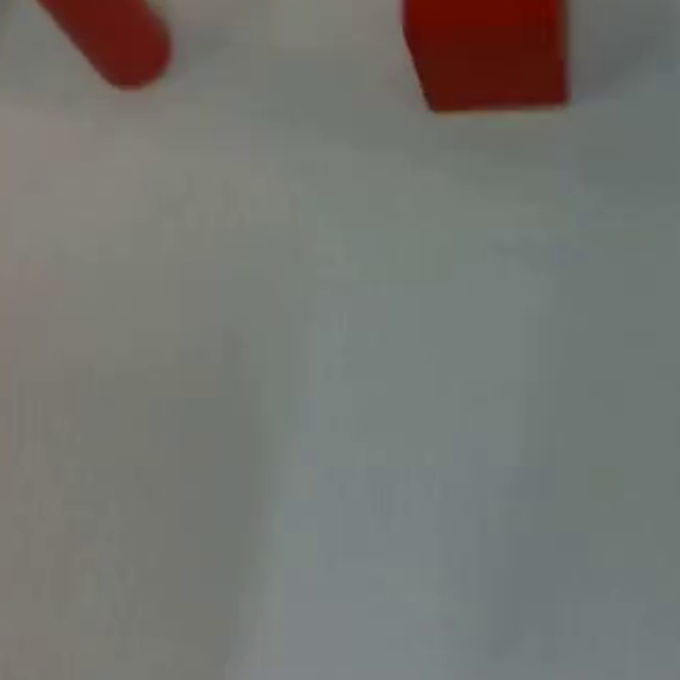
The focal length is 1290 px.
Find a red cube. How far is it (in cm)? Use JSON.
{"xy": [488, 13], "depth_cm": 38.6}
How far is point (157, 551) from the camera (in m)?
0.411
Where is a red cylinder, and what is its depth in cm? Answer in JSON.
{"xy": [90, 5], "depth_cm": 41.4}
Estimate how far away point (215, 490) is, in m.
0.413
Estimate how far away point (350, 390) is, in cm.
41.5
